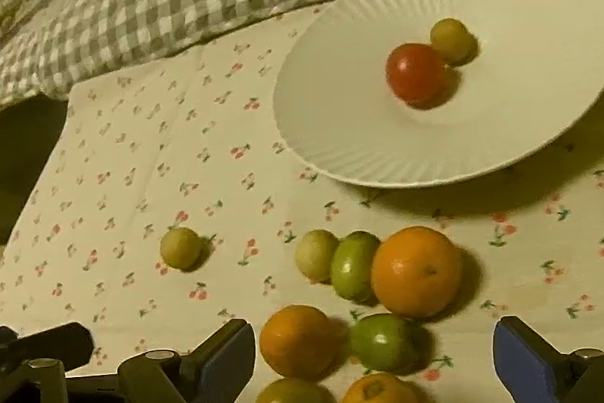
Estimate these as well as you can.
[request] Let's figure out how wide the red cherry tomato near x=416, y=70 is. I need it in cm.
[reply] The span of the red cherry tomato near x=416, y=70 from edge to edge is 3.6cm.
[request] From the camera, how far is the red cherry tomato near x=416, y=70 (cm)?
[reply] In camera coordinates, the red cherry tomato near x=416, y=70 has a depth of 31.4cm.
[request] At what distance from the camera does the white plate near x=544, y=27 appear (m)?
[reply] The white plate near x=544, y=27 appears at a camera distance of 0.312m.
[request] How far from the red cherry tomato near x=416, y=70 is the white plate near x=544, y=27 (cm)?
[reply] The actual distance between the white plate near x=544, y=27 and the red cherry tomato near x=416, y=70 is close to 8.6cm.
